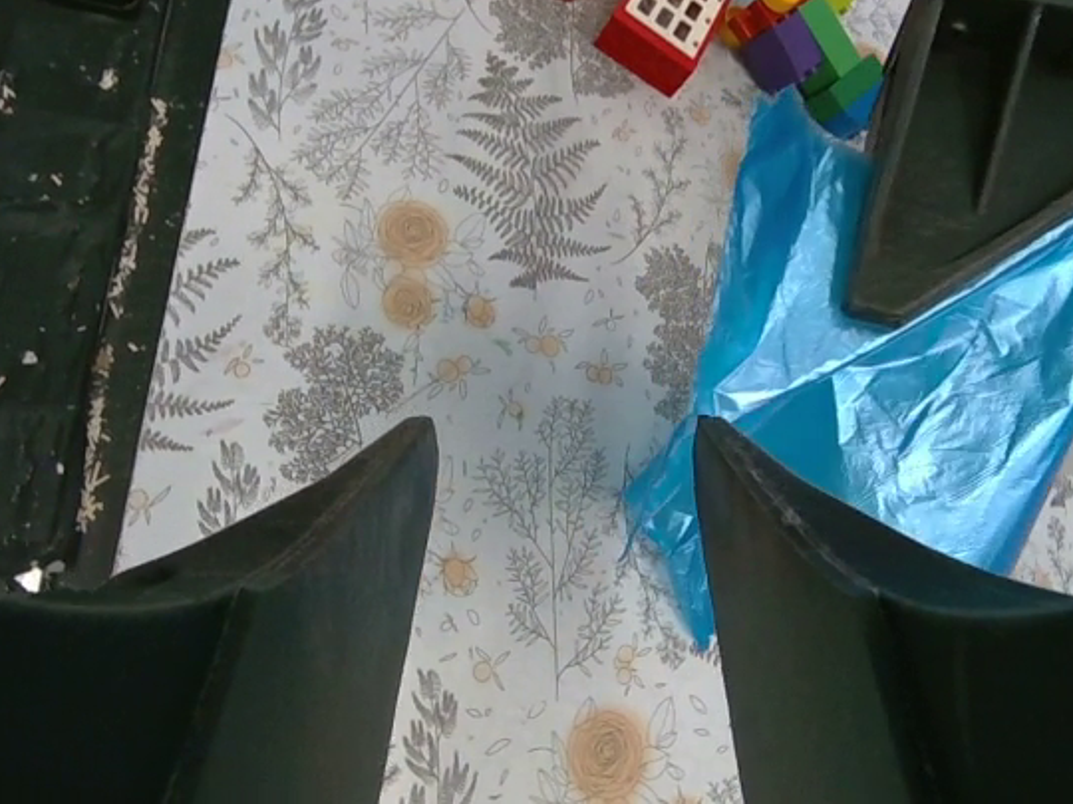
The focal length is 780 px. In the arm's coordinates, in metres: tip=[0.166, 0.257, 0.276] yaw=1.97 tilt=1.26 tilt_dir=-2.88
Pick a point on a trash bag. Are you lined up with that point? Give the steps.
Trash bag: at (938, 421)
Where the gripper would land if it went straight down: (363, 554)
Offset right in the picture ≈ 0.089 m
Offset up in the picture ≈ 0.009 m
Picture right, in the arm's axes = (cos(yaw), sin(yaw)) = (cos(1.97), sin(1.97)) = (-0.389, 0.921)
Picture up, in the arm's axes = (-sin(yaw), cos(yaw)) = (-0.921, -0.389)
Move = offset right × picture right + offset up × picture up = 0.089 × (-0.389, 0.921) + 0.009 × (-0.921, -0.389) = (-0.043, 0.078) m
Goal = tip + move = (0.166, 0.257) + (-0.043, 0.078) = (0.123, 0.335) m
Distance to move = √((-0.043)² + 0.078²) = 0.089 m
Lined up (within 0.02 m)? 0.089 ≥ 0.02, so no
